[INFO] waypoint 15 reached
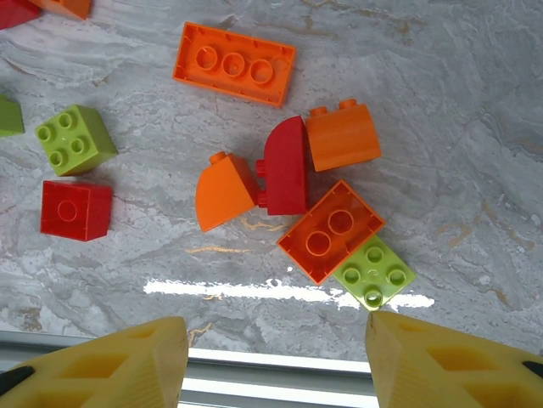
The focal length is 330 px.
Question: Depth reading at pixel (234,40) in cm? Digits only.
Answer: 17.9

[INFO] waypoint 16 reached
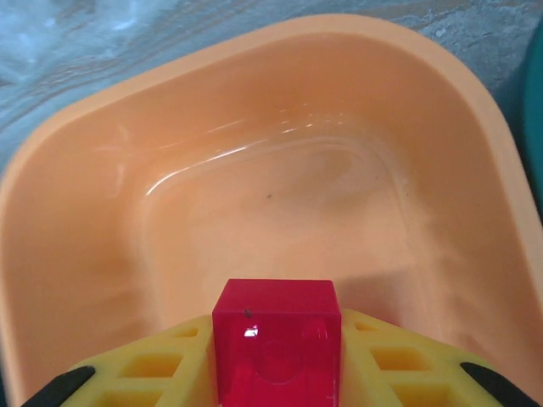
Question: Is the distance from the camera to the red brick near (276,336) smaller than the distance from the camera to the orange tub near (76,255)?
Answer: yep

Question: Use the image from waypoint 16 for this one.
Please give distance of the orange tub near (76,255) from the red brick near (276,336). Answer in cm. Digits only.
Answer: 9.9

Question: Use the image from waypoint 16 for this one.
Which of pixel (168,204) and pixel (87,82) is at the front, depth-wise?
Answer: pixel (168,204)

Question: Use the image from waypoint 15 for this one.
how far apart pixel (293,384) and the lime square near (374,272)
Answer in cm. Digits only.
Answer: 9.4

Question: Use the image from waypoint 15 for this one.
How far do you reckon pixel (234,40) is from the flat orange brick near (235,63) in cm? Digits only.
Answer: 1.2

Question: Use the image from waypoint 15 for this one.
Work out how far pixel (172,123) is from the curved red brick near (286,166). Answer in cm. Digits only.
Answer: 8.4

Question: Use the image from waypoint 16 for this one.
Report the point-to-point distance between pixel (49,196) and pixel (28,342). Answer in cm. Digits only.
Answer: 5.1

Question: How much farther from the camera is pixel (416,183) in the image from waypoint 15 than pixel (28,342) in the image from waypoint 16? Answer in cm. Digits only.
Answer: 6.8

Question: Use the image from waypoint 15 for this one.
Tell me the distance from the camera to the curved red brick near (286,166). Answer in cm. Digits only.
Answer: 16.1

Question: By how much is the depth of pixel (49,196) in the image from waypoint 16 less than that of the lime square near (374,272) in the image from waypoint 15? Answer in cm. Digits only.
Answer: 5.1

